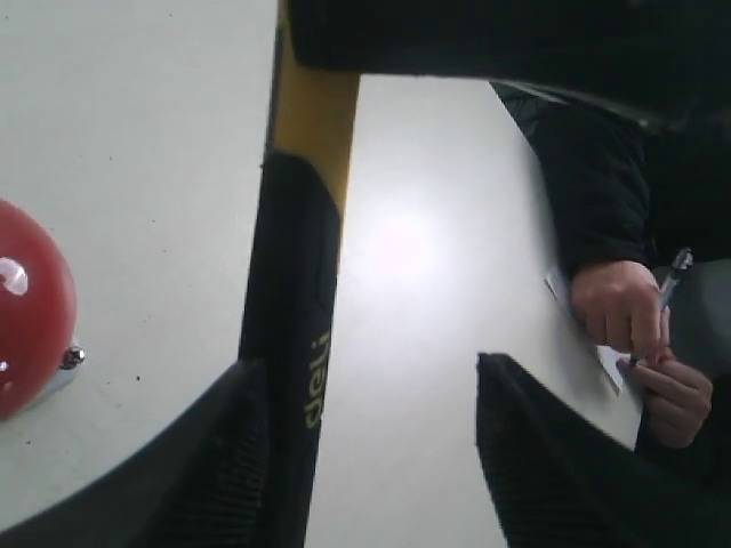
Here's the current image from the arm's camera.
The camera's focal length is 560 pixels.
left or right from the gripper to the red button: left
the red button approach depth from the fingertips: 70 mm
